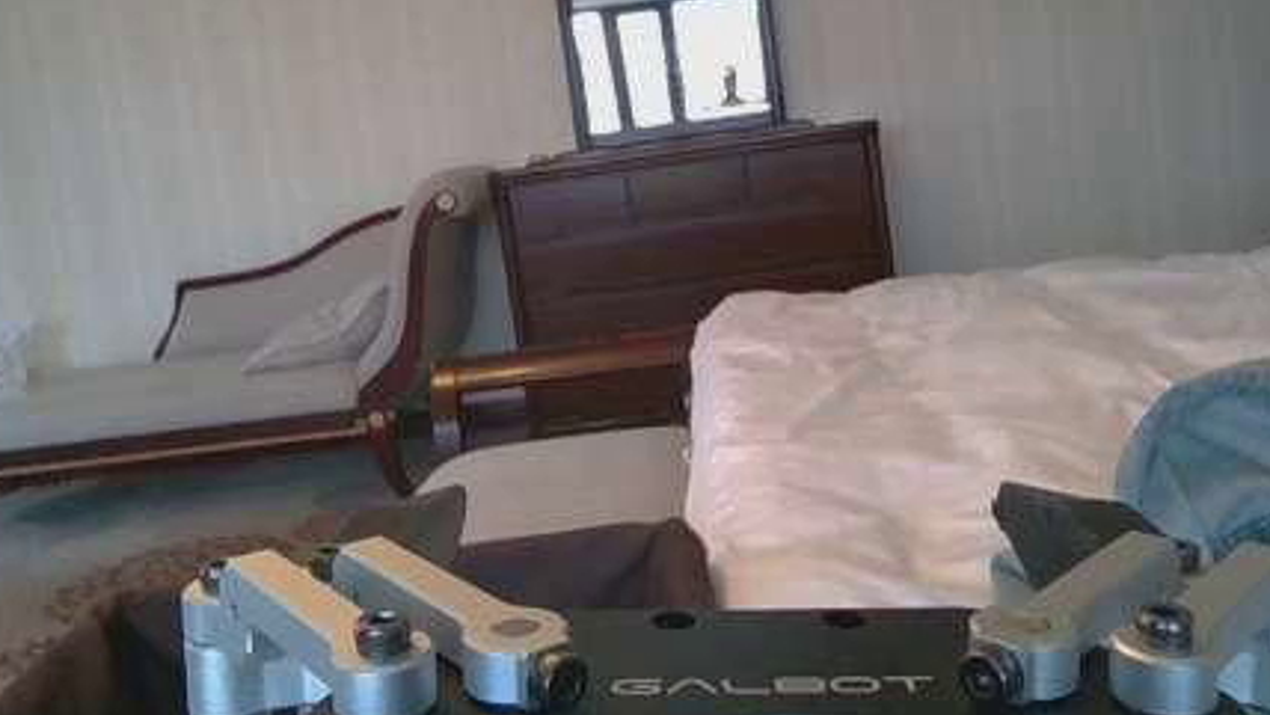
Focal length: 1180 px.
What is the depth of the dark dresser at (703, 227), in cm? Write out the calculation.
Real size ≈ 113.9 cm
Opposite edges: (504, 260), (882, 199)
Apparent size = sqrt((882 - 504)^2 + (260 - 199)^2) = 383 px
Distance from the camera = focal length * real size / apparent size = 1180 * 113.9 / 383 = 350.9 cm
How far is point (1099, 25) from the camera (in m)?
3.929
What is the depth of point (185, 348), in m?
3.871
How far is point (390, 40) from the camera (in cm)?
392.4
